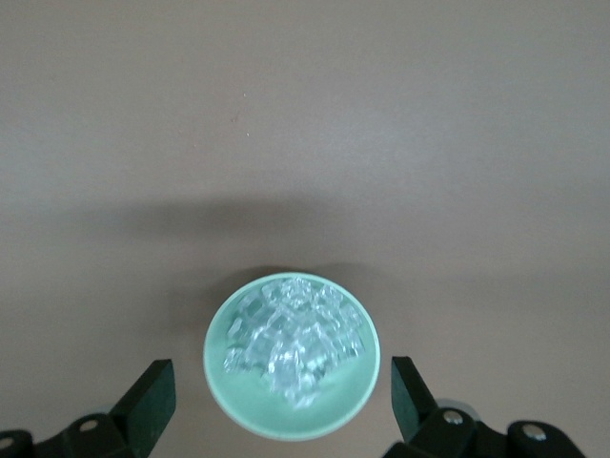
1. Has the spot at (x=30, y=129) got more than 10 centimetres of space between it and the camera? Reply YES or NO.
YES
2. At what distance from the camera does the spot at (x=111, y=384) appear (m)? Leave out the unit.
0.339
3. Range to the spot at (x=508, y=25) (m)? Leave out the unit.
0.299
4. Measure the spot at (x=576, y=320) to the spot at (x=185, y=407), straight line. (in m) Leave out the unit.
0.368
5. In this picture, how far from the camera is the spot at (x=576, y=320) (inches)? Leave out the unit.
13.1
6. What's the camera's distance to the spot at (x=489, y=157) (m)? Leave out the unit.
0.313
